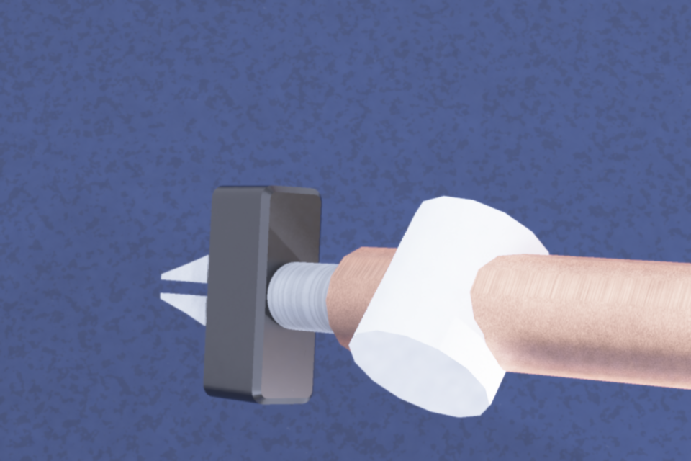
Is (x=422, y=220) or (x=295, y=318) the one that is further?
(x=295, y=318)

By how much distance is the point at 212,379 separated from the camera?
3.804 ft

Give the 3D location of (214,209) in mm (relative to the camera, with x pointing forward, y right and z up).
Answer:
(1167, -80, 13)

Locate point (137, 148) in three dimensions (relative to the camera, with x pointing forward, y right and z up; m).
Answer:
(2.558, -0.279, 0.111)

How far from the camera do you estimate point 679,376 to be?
0.938m

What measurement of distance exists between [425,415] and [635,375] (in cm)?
142.9

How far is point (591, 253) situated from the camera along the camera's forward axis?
2.485 m

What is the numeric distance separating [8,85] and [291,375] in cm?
155.2

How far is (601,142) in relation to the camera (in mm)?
2566

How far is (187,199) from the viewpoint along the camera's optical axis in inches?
99.19

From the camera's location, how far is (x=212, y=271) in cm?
116.5

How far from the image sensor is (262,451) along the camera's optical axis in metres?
2.348

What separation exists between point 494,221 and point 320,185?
152.7 centimetres

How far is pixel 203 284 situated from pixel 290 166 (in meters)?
0.209

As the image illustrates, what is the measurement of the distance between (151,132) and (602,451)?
0.740 meters

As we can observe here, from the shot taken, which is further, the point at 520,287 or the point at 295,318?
the point at 295,318

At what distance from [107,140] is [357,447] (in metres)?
0.556

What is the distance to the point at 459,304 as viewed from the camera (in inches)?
38.79

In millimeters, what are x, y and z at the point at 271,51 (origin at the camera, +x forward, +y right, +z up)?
(2634, -103, 248)

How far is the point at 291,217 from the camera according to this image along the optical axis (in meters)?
1.139
